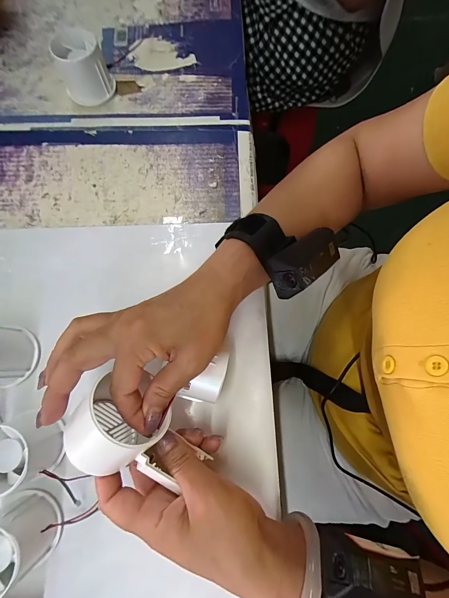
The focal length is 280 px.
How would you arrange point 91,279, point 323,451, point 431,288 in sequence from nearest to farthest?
point 431,288
point 91,279
point 323,451

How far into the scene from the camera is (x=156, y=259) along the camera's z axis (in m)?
0.296

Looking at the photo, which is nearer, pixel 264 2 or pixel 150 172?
pixel 150 172

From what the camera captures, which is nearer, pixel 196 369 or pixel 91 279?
pixel 196 369

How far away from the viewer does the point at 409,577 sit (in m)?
0.178

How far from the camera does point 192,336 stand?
7.41 inches

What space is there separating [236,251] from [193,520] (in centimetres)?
18.6

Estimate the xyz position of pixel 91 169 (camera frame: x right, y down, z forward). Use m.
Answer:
(-0.154, -0.151, 0.323)

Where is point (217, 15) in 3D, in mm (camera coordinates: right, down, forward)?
(-9, -393, 386)

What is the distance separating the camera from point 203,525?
0.176 m

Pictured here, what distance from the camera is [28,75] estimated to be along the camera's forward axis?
13.98 inches

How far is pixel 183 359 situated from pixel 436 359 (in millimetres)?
162

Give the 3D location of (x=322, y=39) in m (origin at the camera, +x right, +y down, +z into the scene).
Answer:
(0.194, -0.515, 0.552)

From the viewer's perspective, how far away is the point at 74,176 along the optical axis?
32.1 centimetres

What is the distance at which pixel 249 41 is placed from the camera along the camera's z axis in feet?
1.801

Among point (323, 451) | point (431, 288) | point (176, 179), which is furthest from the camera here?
point (323, 451)

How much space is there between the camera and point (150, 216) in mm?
310

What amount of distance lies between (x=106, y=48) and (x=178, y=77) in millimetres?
115

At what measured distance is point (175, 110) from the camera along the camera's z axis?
0.347 m

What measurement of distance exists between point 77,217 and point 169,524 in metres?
0.296

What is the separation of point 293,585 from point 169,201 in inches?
13.43

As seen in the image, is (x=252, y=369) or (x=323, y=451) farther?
(x=323, y=451)

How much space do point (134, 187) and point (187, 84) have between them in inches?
6.21
